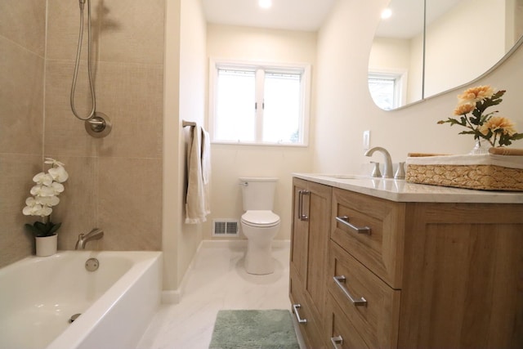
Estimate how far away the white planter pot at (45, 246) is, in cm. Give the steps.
Endpoints: (46, 236), (46, 256)
True span ~ 11.9 cm
Span in the image = 256 - 236 = 20 px
Focal length ~ 220 px
Depth = focal length * true span / span in the image = 220 * 11.9 / 20 = 130.9 cm
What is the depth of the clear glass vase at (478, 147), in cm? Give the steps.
Endpoints: (469, 153), (488, 153)
True span ~ 6.0 cm
Span in the image = 488 - 469 = 19 px
Depth = focal length * true span / span in the image = 220 * 6.0 / 19 = 69.5 cm
